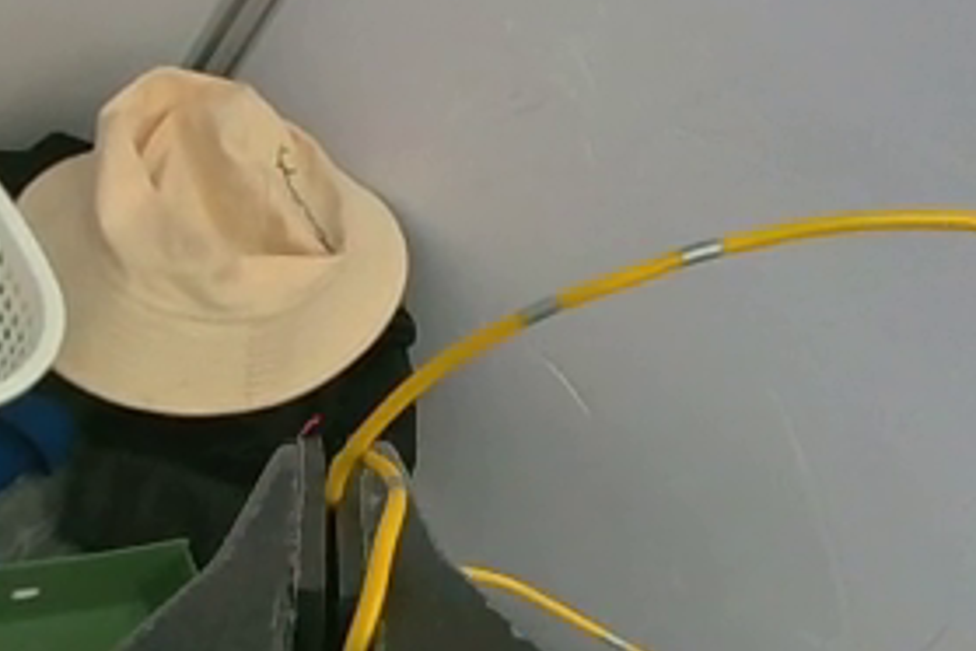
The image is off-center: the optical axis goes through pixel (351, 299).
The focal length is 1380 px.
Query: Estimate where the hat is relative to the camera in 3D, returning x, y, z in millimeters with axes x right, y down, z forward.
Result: (-72, -23, 804)
